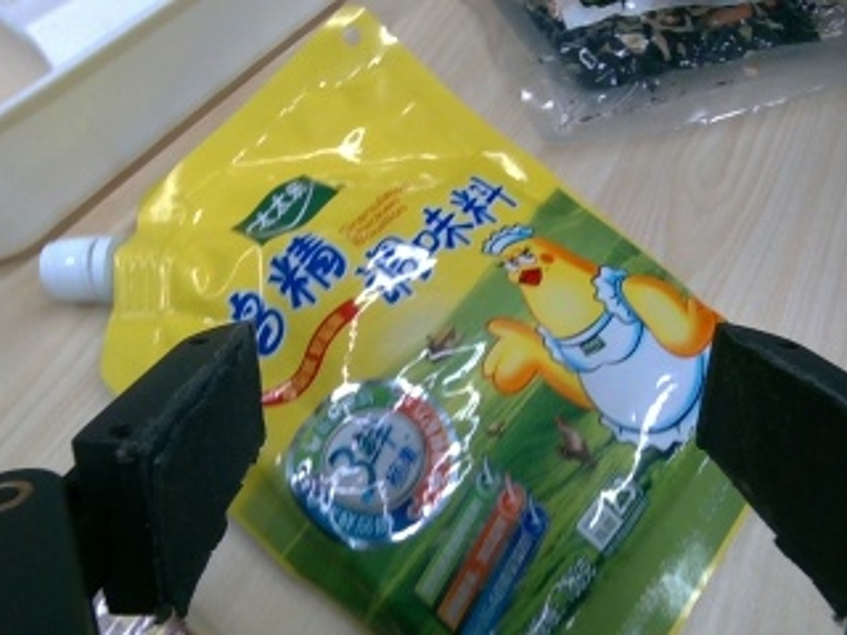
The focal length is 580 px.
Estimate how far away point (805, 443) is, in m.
0.07
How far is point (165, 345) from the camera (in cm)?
16.6
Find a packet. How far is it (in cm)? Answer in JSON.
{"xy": [483, 490], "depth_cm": 13.8}
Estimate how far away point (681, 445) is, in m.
0.15
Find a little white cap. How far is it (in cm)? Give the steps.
Position in the image: (75, 260)
Edges: (41, 269), (112, 269)
Span in the image = 112 − 41 = 71 px
True span ≈ 2.1 cm
Distance = focal length × true span ÷ span in the image = 580 × 2.1 ÷ 71 = 17.2 cm
